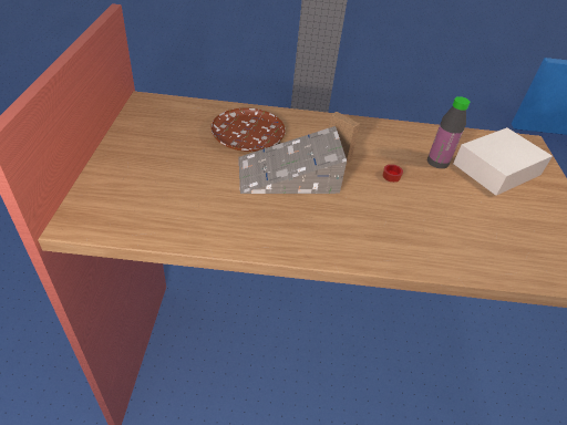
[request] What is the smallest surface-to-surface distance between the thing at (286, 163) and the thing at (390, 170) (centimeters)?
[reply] 10.3
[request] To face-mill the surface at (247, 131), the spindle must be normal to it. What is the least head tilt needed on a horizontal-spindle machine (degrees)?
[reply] 90
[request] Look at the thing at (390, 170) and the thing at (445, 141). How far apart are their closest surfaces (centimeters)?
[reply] 8.8
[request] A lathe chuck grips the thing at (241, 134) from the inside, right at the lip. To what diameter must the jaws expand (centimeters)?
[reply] 16.5
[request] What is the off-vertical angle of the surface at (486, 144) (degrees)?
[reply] 90
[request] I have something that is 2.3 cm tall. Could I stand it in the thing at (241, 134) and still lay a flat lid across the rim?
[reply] No.
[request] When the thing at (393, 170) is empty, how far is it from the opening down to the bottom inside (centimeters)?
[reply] 1.4
